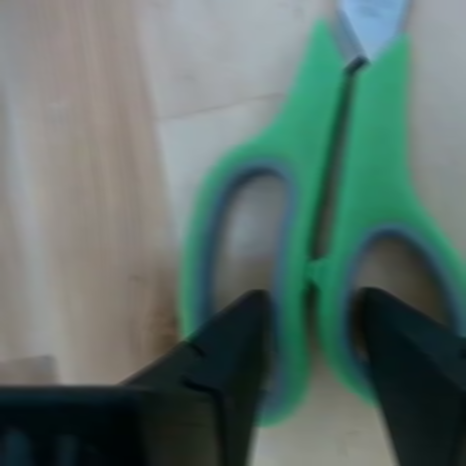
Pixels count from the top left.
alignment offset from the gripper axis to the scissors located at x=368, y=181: Right 1.2 centimetres and up 3.3 centimetres.
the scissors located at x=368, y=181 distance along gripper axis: 0.5 centimetres.
